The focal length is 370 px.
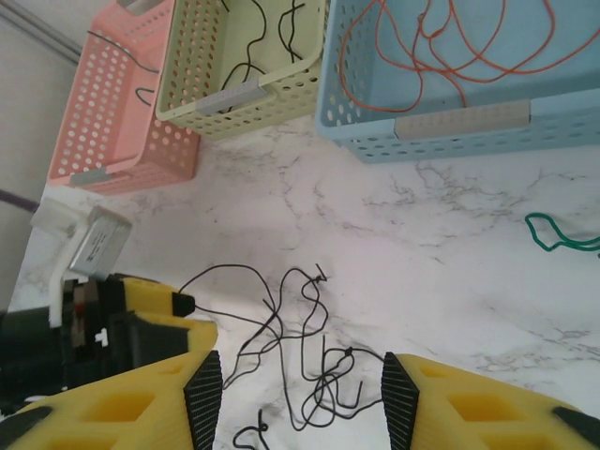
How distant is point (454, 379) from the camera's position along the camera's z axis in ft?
0.242

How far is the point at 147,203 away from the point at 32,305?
0.952 feet

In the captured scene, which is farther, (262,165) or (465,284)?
(262,165)

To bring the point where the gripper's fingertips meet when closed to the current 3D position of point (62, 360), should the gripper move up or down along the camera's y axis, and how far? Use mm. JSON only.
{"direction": "down", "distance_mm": 47}

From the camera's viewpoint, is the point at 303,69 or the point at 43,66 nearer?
the point at 303,69

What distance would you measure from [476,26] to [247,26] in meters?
0.298

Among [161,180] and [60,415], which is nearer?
[60,415]

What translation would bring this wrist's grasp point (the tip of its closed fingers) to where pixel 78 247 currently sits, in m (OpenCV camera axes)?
(-0.138, -0.024, 0.135)

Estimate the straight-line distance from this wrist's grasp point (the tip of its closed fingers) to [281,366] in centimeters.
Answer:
26.3

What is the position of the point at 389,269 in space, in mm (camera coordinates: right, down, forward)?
(75, 35, 312)

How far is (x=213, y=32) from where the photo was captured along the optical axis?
49.8 centimetres

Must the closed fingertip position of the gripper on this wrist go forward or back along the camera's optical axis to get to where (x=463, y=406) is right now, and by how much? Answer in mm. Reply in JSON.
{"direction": "back", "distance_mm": 21}

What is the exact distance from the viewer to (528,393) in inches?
2.71

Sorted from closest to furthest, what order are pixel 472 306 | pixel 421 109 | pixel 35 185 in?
pixel 472 306, pixel 421 109, pixel 35 185

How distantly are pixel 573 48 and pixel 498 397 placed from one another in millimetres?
322

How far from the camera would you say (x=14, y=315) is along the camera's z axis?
240 mm

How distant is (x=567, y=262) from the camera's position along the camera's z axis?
250mm

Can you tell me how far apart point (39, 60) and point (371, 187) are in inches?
30.81

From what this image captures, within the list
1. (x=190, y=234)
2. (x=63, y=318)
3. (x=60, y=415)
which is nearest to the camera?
(x=60, y=415)

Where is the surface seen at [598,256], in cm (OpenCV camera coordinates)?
(19.7, 1.9, 24.2)

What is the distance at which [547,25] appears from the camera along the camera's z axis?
295mm

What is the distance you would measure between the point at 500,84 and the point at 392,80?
9.6 cm

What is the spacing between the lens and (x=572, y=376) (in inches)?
9.17

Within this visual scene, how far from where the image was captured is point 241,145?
1.461ft

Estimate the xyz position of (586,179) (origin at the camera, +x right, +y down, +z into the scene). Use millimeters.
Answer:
(201, -34, 257)

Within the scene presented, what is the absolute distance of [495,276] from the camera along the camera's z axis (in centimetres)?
27.0

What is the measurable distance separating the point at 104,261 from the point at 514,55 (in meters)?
0.351
